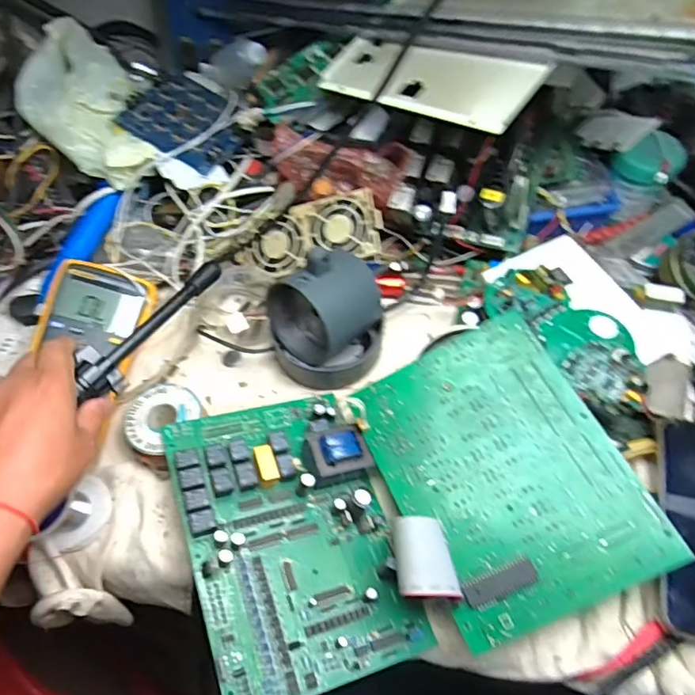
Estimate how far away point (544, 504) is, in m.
0.401
